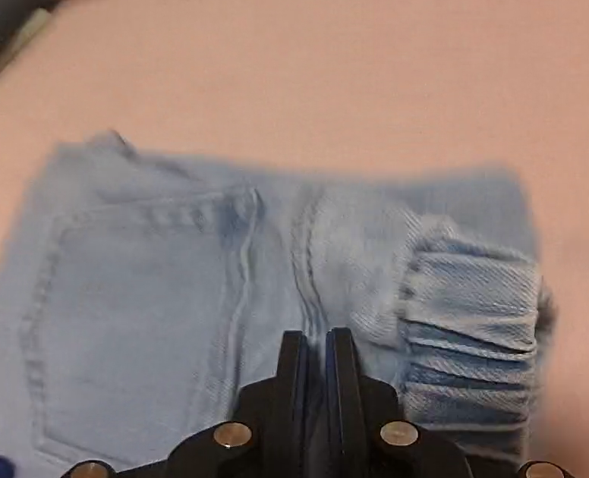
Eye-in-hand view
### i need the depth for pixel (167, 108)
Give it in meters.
0.282 metres

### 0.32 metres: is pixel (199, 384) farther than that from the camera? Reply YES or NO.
NO

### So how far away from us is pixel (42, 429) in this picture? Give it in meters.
0.144 metres

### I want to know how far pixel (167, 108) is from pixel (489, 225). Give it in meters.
0.209 metres

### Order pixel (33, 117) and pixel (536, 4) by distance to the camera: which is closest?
pixel (536, 4)

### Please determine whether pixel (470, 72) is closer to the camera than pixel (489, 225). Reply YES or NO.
NO

